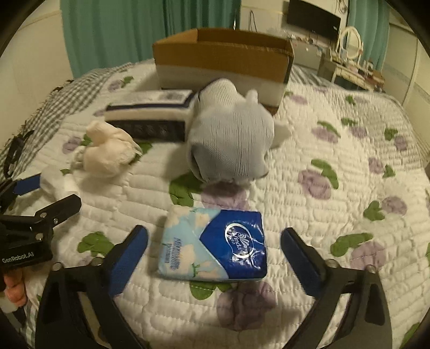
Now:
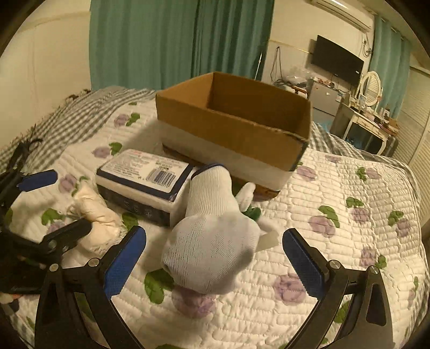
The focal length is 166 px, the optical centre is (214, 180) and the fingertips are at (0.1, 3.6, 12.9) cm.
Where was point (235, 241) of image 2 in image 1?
[254, 117]
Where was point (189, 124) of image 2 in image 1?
[187, 60]
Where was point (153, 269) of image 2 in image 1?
[177, 175]
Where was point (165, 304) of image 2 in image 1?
[197, 208]
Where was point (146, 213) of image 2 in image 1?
[161, 130]
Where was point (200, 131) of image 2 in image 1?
[197, 62]
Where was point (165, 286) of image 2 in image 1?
[192, 191]
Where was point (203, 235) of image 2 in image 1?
[225, 115]
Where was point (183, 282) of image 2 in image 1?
[213, 162]
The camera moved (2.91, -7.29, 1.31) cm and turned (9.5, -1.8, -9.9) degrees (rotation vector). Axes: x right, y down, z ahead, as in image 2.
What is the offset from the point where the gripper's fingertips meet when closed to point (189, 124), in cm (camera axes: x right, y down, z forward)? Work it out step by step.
In image 1: (187, 60)
Lens distortion: too large to triangulate
Depth by eye ≈ 20.9 cm
Right of the camera ≈ -3.3 cm
Down from the camera ≈ -7.3 cm
From the fingertips = (right, down, depth) - fingertips = (-3.3, -7.3, 20.9) - (0.1, 3.6, 12.9) = (-3.4, -10.9, 8.0) cm
Between the fingers? no
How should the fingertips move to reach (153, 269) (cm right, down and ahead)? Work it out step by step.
In image 1: (177, 175)
Lens distortion: too large to triangulate
Depth by eye ≈ 14.2 cm
Right of the camera ≈ -6.2 cm
Down from the camera ≈ 9.0 cm
From the fingertips = (right, down, depth) - fingertips = (-6.2, 9.0, 14.2) - (0.1, 3.6, 12.9) = (-6.3, 5.4, 1.3) cm
Between the fingers? no
